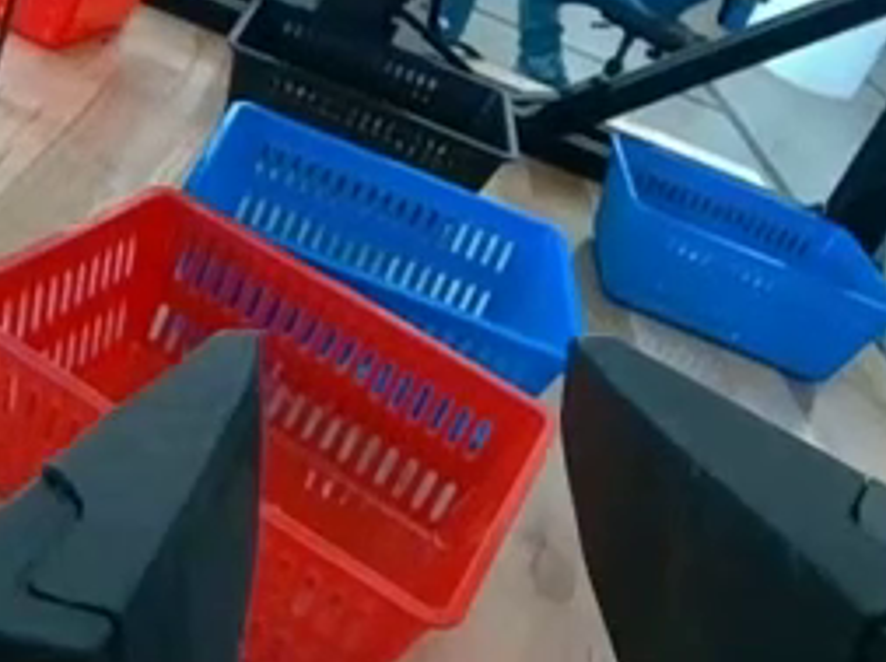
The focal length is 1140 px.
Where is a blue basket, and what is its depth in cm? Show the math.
Location: (716, 257)
Edge pixels: (600, 207), (883, 328)
Span in pixels = √((883 - 600)² + (328 - 207)²) = 308 px
Actual span ≈ 15.9 cm
Depth = focal length × actual span / span in pixels = 1140 × 15.9 / 308 = 58.9 cm
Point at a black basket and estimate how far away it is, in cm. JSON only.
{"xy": [295, 71], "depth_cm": 59.2}
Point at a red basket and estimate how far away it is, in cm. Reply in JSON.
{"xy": [404, 457], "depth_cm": 36.7}
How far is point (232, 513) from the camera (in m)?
0.09
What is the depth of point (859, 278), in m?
0.63
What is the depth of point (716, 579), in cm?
7.5
